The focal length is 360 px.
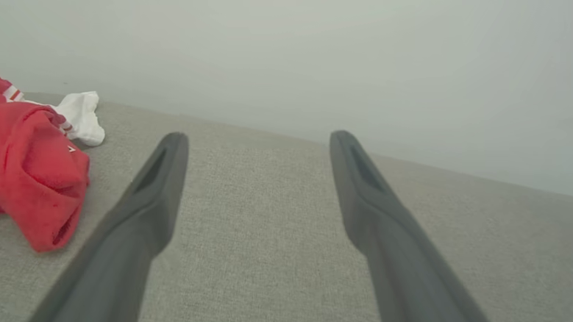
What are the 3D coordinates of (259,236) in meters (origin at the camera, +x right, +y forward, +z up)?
(-0.024, 0.315, -0.064)

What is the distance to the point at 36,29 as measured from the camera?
57.1cm

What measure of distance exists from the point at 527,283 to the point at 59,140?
0.423 m

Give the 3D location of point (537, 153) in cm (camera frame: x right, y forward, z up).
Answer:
(46.6, 68.0, 1.5)

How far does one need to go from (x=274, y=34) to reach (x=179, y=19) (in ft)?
0.520

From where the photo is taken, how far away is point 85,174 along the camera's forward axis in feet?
0.982

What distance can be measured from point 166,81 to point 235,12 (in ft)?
0.575

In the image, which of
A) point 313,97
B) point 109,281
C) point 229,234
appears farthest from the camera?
point 313,97

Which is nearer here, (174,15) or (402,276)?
(402,276)

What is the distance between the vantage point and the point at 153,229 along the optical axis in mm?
79

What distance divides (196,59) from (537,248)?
1.753ft

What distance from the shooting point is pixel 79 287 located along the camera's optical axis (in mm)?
61

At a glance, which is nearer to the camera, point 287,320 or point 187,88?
point 287,320

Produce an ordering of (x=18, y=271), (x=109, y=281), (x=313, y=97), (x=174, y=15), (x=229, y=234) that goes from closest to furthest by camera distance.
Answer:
(x=109, y=281)
(x=18, y=271)
(x=229, y=234)
(x=174, y=15)
(x=313, y=97)

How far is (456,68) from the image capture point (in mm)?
595

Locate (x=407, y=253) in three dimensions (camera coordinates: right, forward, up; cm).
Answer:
(2.2, 7.0, -1.7)

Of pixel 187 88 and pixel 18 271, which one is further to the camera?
pixel 187 88

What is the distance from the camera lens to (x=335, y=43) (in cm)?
57.6

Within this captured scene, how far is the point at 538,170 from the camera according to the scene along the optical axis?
2.299ft

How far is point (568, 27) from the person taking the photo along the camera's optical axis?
556 mm

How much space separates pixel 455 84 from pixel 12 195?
0.624 meters

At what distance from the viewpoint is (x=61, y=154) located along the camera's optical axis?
0.263 meters

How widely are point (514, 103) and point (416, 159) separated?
191 mm
